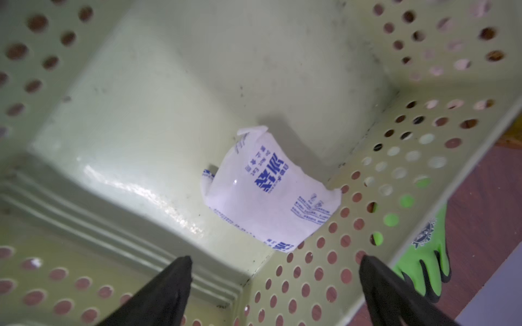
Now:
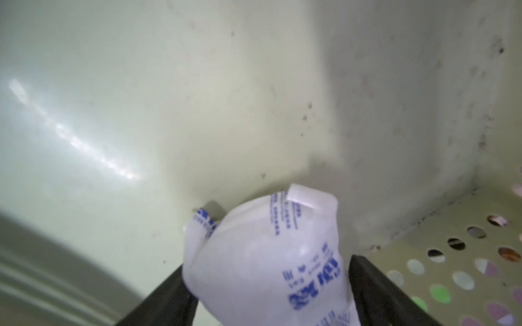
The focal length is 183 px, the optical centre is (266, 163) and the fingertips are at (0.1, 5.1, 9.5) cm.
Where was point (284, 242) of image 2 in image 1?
[241, 154]
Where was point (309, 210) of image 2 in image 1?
[248, 134]
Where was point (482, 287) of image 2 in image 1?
[404, 148]
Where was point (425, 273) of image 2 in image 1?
[372, 161]
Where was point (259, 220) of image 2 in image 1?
[231, 154]
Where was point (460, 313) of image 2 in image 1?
[393, 169]
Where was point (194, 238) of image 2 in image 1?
[204, 183]
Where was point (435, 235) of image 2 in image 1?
[377, 135]
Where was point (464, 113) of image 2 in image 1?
[346, 47]
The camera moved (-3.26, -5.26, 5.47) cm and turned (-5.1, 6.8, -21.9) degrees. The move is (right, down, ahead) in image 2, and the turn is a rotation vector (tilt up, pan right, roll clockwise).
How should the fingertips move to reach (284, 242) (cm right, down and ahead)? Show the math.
Match in image 1: (241, 154)
Lens distortion: small
With the camera's turn undone = (241, 154) rotated by (5.1, -6.8, 21.9) degrees = (227, 124)
Disparity in y = 124 - 242 = -118 px
Pixels from centre = 124 - 163 = -39 px
Depth = (focal length · move down - pixels from centre · move ahead) / disparity = (183 · (-5.26) - (-39) · 5.47) / (-118) = (-962.58 - (-213.33)) / (-118) = -749.25 / (-118) = 6.3 cm
Right of the camera ≈ 0.6 cm
Down from the camera ≈ 2.5 cm
Offset = (right, down, depth) - fingertips = (0.6, 2.5, 6.3) - (0.1, 5.1, 9.5) = (0.5, -2.6, -3.2) cm
Between the fingers? no
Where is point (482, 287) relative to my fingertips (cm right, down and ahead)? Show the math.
Match in image 1: (404, 148)
Lens distortion: small
With the camera's turn undone = (404, 148) rotated by (5.1, -6.8, 21.9) degrees = (372, 178)
Disparity in x = 372 - 482 = -110 px
Pixels from centre = 372 - 266 = 106 px
Depth = (focal length · move right - pixels from centre · move ahead) / disparity = (183 · (-3.26) - 106 · 5.47) / (-110) = (-596.58 - 579.82) / (-110) = -1176.4 / (-110) = 10.7 cm
Right of the camera ≈ 12.7 cm
Down from the camera ≈ 6.8 cm
Offset = (right, down, depth) - fingertips = (12.7, 6.8, 10.7) - (0.1, 5.1, 9.5) = (12.6, 1.7, 1.2) cm
Between the fingers? no
